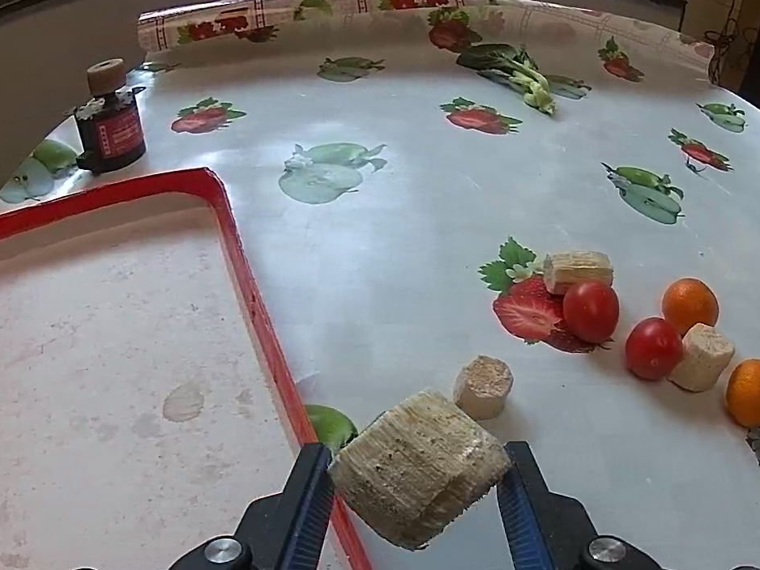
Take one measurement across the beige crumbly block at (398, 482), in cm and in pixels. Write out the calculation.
Physical size ≈ 3.2 cm
Endpoints: (360, 517), (471, 420)
Size in the image = √((471 − 360)² + (517 − 420)²) = 147 px
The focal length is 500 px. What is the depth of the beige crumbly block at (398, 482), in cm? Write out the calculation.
Depth = focal length × physical size ÷ size in the image = 500 × 3.2 ÷ 147 = 10.9 cm
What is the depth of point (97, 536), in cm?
15.7
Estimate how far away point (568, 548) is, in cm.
8.0
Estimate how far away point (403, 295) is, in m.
0.273
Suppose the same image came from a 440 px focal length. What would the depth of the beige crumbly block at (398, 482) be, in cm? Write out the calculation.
Depth = focal length × physical size ÷ size in the image = 440 × 3.2 ÷ 147 = 9.6 cm
